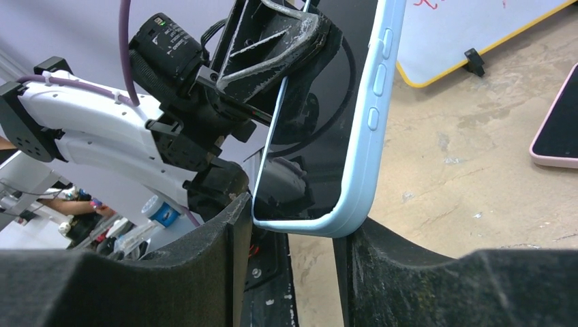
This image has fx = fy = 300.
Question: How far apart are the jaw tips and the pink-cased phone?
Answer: 11 in.

